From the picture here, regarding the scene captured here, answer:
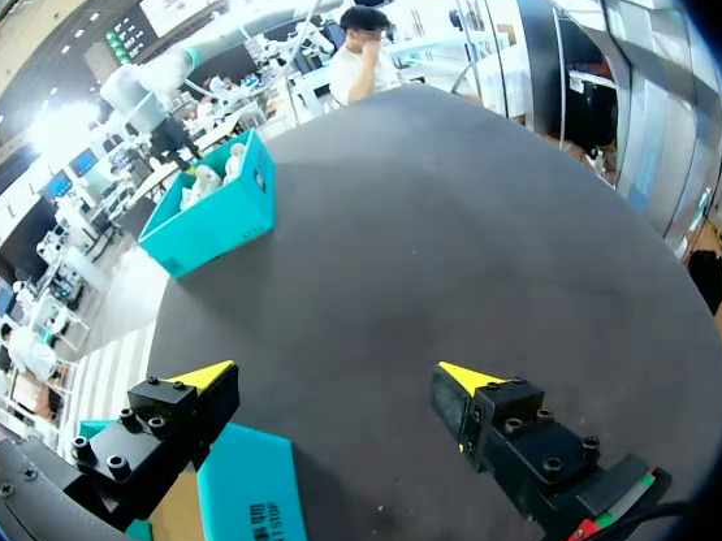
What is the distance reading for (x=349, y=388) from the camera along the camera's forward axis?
0.986 ft

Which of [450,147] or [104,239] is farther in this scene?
[104,239]

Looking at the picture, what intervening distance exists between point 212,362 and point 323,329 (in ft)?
0.651

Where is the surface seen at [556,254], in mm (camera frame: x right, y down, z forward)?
(274, -20, 315)

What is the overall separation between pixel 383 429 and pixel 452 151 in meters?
0.534

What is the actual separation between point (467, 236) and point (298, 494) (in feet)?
1.331

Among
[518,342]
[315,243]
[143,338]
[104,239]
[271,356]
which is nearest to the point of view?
[518,342]

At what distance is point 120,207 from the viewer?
387.2 cm

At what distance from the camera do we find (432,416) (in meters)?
0.252

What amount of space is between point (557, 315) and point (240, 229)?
56.8 cm

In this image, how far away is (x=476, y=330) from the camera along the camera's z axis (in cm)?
29.6

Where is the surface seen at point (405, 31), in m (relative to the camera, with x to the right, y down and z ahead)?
(0.986, -4.546, 3.755)

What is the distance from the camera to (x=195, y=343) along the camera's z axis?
413 millimetres

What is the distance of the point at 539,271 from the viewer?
311mm

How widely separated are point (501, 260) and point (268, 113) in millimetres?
3150

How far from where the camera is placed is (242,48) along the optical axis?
4.001 metres

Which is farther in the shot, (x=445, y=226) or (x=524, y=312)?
(x=445, y=226)

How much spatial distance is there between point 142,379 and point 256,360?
189.8 cm

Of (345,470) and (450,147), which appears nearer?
(345,470)

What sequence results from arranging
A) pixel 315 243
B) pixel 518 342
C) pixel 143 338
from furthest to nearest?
pixel 143 338 > pixel 315 243 > pixel 518 342

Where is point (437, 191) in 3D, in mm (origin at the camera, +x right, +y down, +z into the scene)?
(139, -139, 465)

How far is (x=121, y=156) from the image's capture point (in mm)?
3778

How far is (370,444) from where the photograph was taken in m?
0.252
